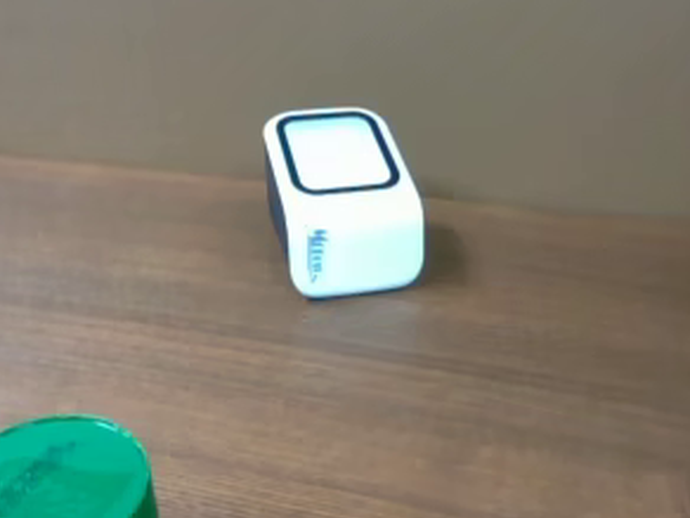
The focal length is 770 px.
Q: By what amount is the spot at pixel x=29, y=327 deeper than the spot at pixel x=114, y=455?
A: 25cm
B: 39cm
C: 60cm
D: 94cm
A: A: 25cm
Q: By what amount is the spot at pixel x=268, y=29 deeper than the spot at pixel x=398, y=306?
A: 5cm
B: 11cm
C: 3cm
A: B: 11cm
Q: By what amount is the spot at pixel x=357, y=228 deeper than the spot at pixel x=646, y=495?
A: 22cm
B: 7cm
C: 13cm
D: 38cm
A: C: 13cm
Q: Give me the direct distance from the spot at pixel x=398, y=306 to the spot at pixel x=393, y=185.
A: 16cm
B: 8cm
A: B: 8cm
